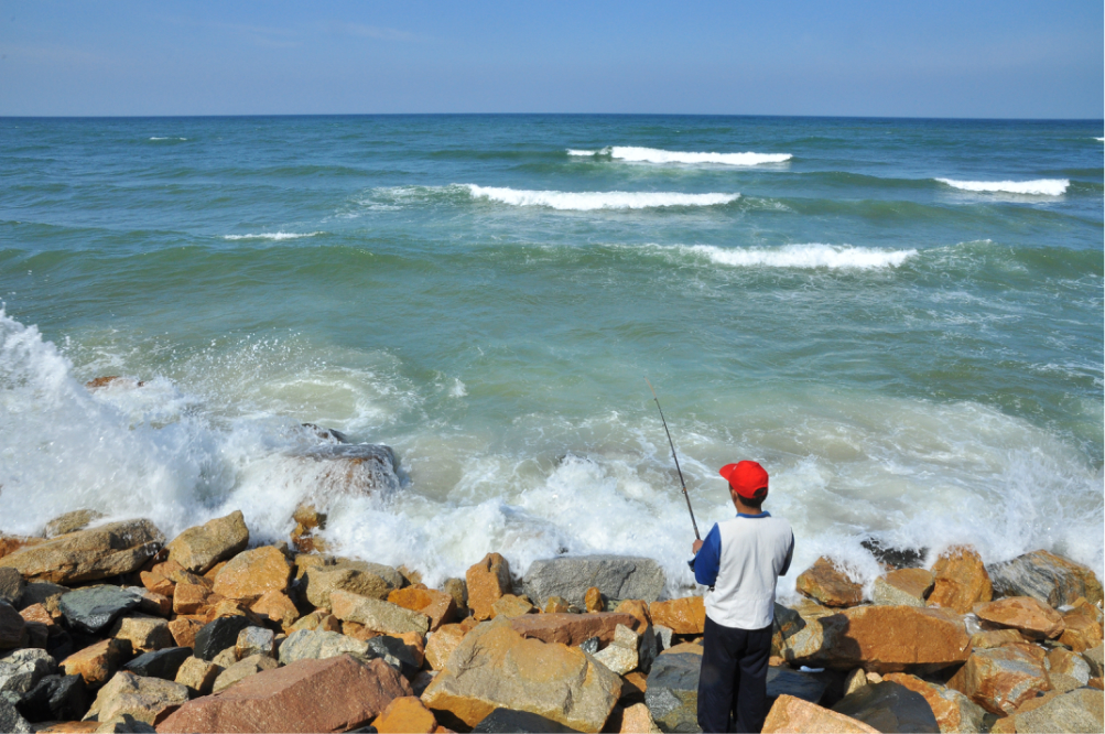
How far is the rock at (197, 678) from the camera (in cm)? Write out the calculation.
Opposite edges: (179, 667), (214, 682)
Actual span ≈ 22.4 cm
Span in the image = √((214 - 179)² + (682 - 667)²) = 38 px
Focal length ≈ 710 px
Distance = focal length × actual span / span in the image = 710 × 22.4 / 38 = 418.5 cm
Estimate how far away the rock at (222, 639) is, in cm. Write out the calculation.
Opposite edges: (193, 654), (248, 619)
Actual span ≈ 42.2 cm
Span in the image = √((248 - 193)² + (654 - 619)²) = 65 px
Distance = focal length × actual span / span in the image = 710 × 42.2 / 65 = 461.0 cm
